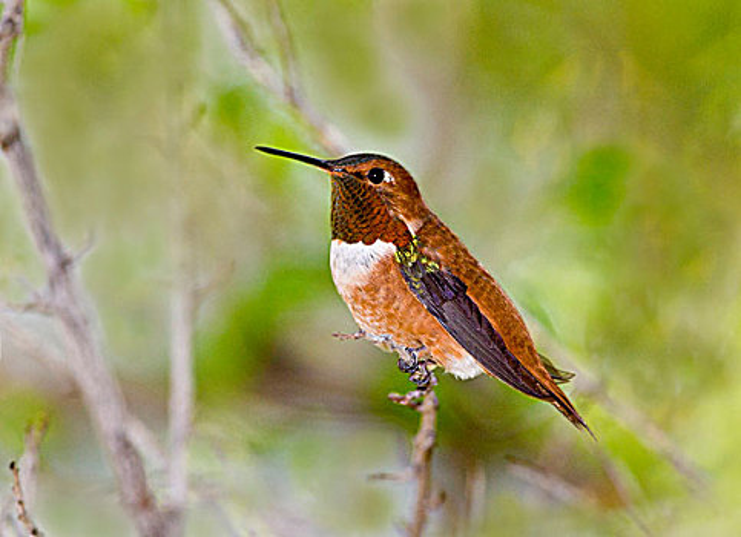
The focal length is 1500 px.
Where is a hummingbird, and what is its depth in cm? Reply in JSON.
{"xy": [424, 284], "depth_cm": 26.5}
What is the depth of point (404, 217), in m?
0.271
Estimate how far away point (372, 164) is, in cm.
27.0
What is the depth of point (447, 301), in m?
0.265
